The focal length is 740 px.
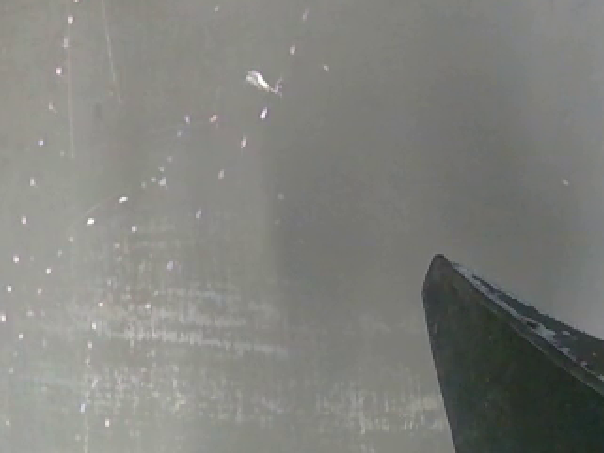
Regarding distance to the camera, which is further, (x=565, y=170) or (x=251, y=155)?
(x=251, y=155)

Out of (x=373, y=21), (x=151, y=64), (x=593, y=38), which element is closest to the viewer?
(x=593, y=38)

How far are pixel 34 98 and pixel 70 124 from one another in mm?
20

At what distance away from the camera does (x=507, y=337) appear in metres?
0.115

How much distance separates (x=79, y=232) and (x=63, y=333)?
0.125ft

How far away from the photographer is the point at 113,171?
25.9cm

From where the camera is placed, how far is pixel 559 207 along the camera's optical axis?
21.2 cm

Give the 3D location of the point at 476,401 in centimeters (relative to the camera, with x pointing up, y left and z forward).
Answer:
(-2.9, -2.8, 12.7)

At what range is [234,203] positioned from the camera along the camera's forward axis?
24.4 cm

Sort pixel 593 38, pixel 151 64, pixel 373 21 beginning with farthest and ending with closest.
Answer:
pixel 151 64 → pixel 373 21 → pixel 593 38

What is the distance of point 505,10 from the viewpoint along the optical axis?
215 millimetres

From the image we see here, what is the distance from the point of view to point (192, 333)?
0.250 metres

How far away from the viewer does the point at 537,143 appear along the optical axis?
0.699ft

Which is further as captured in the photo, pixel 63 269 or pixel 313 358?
pixel 63 269

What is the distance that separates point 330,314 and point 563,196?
0.076 m

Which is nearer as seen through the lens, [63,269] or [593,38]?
[593,38]

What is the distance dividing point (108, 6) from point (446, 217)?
5.59 inches

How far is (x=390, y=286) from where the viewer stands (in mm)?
227

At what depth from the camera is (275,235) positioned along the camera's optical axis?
239 millimetres

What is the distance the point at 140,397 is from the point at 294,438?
5.7 cm

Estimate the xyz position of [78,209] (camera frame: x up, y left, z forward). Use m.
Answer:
(0.006, 0.082, 0.265)

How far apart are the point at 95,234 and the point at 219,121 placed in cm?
6.3

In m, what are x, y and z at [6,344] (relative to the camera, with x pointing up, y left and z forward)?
(-0.046, 0.114, 0.277)
